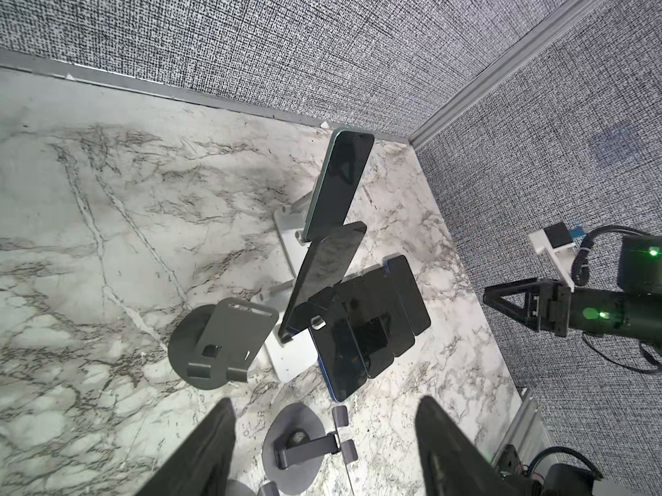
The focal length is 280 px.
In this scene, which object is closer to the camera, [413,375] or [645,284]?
[645,284]

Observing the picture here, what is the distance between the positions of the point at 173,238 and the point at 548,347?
86.2 cm

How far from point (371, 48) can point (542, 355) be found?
2.575ft

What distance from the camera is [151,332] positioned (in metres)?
0.280

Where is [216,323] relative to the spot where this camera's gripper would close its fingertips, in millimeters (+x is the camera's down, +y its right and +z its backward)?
(8, -96, -143)

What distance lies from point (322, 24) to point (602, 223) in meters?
0.681

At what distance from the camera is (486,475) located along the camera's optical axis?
63 millimetres

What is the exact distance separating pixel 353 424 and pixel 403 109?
26.83 inches

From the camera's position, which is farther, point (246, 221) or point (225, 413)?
point (246, 221)

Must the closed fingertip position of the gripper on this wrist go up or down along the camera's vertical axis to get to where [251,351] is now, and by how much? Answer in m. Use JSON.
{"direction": "down", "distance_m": 0.043}

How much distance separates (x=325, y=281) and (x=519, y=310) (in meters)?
0.315

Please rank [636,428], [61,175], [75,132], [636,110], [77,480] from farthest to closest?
1. [636,428]
2. [636,110]
3. [75,132]
4. [61,175]
5. [77,480]

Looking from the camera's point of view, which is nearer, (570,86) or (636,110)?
(636,110)

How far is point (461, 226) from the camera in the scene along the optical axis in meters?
0.820

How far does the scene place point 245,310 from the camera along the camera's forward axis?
237 mm

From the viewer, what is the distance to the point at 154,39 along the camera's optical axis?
36.6 centimetres

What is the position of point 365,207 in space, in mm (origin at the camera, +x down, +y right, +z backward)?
(-78, 73, -585)

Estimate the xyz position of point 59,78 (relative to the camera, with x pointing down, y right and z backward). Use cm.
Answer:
(-18.0, -31.0, -31.3)

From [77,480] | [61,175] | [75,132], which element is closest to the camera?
[77,480]

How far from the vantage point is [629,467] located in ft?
2.053

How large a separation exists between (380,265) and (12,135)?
1.698ft

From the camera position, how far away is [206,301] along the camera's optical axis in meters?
0.325

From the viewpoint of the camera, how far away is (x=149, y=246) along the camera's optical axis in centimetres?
30.9

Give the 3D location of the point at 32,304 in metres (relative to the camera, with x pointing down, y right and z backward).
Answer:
(0.047, -0.262, -0.235)

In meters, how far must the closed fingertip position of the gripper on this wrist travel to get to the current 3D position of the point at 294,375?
0.280

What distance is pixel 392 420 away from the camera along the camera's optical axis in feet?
1.408

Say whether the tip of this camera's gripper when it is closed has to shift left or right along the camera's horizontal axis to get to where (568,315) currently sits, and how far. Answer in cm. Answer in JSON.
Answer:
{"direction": "right", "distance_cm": 31.6}
